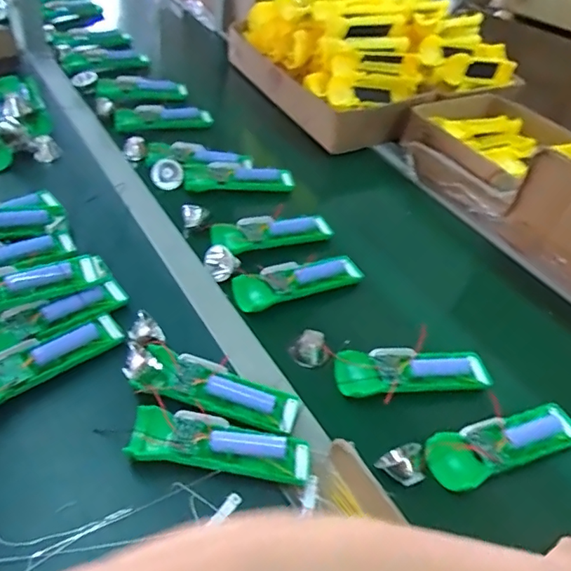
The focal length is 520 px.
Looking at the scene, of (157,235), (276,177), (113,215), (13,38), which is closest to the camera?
(157,235)

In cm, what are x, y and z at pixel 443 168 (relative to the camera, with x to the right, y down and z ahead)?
(25.1, -18.8, 84.4)

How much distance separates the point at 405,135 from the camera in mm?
911

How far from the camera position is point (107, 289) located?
602mm

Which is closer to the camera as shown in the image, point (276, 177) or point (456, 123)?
point (276, 177)

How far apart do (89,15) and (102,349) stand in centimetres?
114.4

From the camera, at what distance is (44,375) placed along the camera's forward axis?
1.669 ft

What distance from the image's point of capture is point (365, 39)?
0.922 metres

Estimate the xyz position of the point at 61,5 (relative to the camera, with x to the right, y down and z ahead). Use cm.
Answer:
(-56.9, -71.0, 124.2)

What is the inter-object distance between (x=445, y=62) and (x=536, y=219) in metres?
0.411

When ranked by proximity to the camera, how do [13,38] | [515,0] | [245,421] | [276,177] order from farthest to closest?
[515,0] > [13,38] > [276,177] > [245,421]

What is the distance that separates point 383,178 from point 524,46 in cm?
98.9

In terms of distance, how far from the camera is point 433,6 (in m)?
1.048

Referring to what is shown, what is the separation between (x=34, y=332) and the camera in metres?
0.537

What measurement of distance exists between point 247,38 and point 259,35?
0.041m

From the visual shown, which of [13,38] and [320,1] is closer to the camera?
[320,1]

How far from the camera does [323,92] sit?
2.843 feet

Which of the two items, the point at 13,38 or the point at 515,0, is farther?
the point at 515,0

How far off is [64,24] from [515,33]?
4.248 ft

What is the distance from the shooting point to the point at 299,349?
1.906ft

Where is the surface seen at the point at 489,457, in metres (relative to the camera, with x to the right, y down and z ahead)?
(0.188, 0.160, 0.506)

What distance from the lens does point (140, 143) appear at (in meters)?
0.828

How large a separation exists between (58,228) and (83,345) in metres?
0.201
